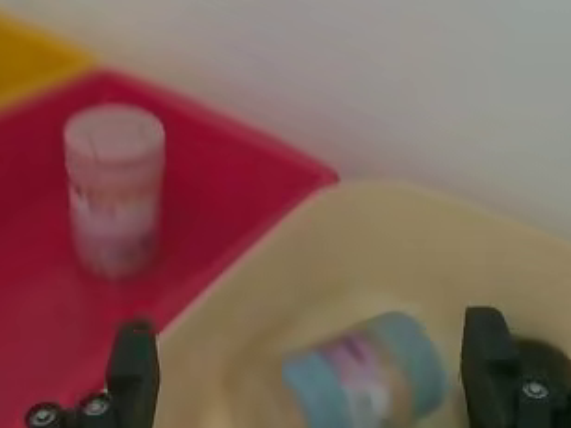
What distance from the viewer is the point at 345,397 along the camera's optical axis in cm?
29.7

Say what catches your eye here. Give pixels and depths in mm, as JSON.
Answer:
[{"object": "blue-capped jar", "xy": [356, 393], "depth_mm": 299}]

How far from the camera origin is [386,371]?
1.012 ft

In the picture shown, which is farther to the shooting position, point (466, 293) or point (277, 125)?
point (277, 125)

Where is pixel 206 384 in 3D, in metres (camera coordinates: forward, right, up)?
(0.306, -0.033, -0.071)

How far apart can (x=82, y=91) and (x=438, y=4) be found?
0.207m

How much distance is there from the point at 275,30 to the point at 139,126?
11.5 centimetres

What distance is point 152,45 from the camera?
49.0 cm

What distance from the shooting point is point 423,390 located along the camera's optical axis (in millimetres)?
316

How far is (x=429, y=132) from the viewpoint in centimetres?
40.2

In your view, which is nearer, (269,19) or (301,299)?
(301,299)

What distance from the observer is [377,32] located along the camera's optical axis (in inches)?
15.51

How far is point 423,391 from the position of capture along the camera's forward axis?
31.6 cm

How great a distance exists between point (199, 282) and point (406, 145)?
0.168 meters

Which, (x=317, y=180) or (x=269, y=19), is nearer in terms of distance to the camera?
(x=317, y=180)

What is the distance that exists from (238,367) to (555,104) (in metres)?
0.198

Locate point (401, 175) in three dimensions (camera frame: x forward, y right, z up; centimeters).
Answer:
(42.2, 6.7, 2.3)

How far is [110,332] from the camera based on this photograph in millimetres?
358
